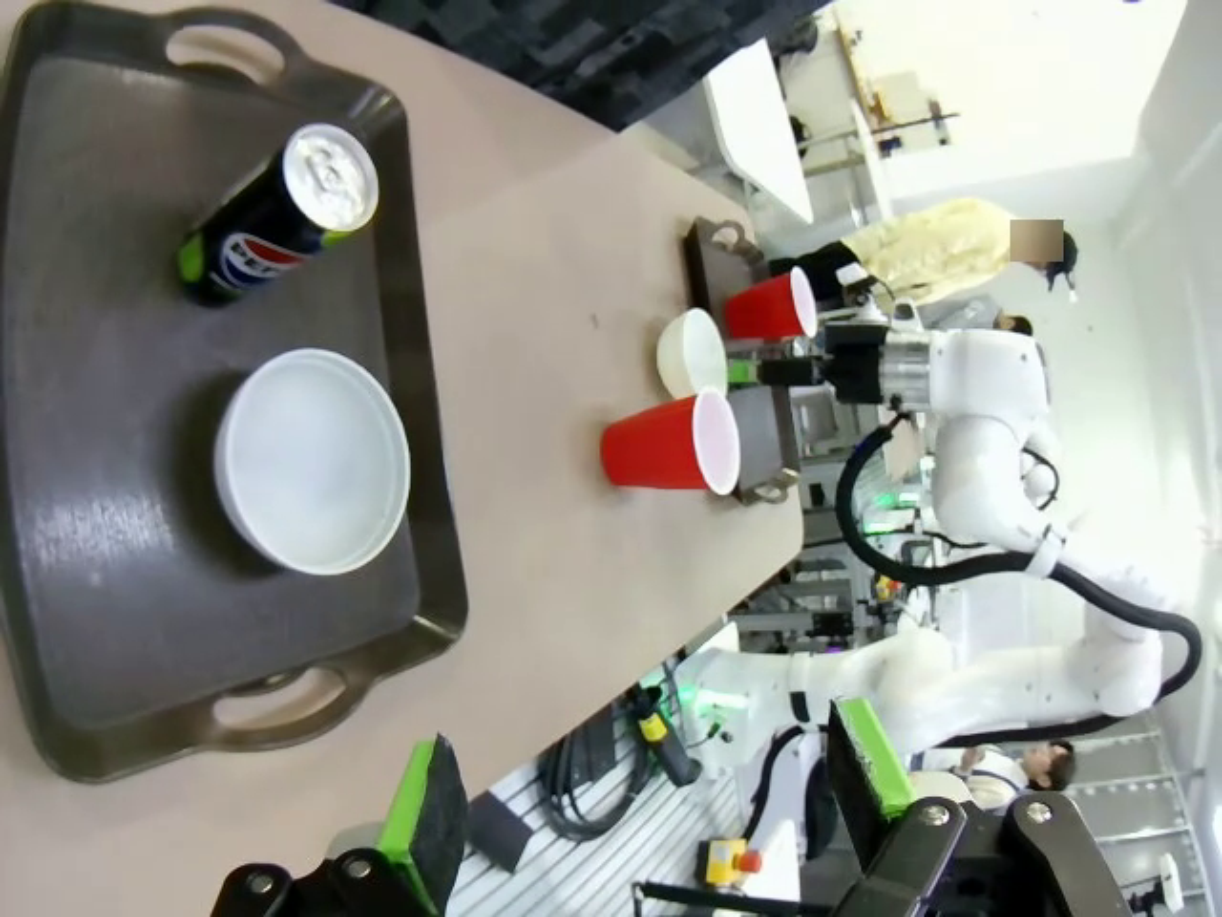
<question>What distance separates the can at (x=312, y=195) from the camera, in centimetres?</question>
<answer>26.8 centimetres.</answer>
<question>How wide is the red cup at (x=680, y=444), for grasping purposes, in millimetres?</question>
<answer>78 millimetres.</answer>
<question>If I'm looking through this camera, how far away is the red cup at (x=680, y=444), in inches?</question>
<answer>24.4 inches.</answer>
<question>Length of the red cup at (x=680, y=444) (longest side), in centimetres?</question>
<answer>13.4 centimetres.</answer>
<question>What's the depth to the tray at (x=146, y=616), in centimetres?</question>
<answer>29.2 centimetres.</answer>
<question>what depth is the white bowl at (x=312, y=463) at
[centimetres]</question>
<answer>37.2 centimetres.</answer>
